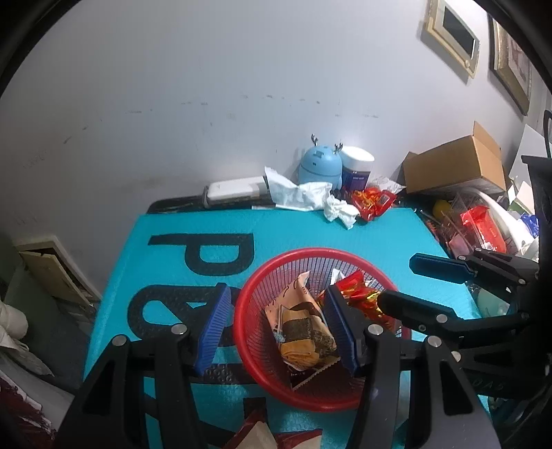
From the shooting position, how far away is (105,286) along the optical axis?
59.1 cm

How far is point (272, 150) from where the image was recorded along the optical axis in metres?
0.40

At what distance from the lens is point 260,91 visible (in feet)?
1.04

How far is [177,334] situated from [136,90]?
1.356 ft

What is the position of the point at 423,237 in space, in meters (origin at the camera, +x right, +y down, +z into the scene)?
(0.297, 0.008, 0.348)

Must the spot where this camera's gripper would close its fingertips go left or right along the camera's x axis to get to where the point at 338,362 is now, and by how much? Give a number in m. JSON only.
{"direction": "right", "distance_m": 0.053}

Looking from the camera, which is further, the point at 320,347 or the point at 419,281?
the point at 419,281

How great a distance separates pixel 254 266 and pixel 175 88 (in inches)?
13.19

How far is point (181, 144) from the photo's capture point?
0.35 m

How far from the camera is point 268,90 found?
318mm

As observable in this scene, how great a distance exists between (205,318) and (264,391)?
0.497ft

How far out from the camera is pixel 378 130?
39.7 centimetres

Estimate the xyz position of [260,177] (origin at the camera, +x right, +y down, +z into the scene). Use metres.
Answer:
(-0.030, -0.114, 0.422)

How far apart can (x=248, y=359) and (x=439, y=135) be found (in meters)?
0.66

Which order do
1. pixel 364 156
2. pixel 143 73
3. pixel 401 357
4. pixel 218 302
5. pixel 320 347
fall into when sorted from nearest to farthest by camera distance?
1. pixel 401 357
2. pixel 218 302
3. pixel 320 347
4. pixel 143 73
5. pixel 364 156

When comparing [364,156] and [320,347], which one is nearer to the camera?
[320,347]

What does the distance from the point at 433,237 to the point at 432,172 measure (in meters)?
0.15

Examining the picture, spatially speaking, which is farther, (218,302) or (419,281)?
(419,281)

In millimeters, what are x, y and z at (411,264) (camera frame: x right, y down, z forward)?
(116, 26, 152)

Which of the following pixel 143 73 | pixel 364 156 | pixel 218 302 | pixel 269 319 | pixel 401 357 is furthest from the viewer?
pixel 364 156

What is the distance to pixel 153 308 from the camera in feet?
0.74

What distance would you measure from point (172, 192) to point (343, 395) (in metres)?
0.46

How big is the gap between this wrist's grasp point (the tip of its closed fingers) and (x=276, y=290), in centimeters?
11.0

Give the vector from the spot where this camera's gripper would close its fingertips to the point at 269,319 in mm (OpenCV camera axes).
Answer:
(-5, 53, 73)

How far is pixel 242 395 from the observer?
16.6 cm

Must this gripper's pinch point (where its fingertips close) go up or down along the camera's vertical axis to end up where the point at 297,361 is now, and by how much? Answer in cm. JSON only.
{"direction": "down", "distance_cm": 7.5}

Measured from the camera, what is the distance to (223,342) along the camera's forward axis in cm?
20.9
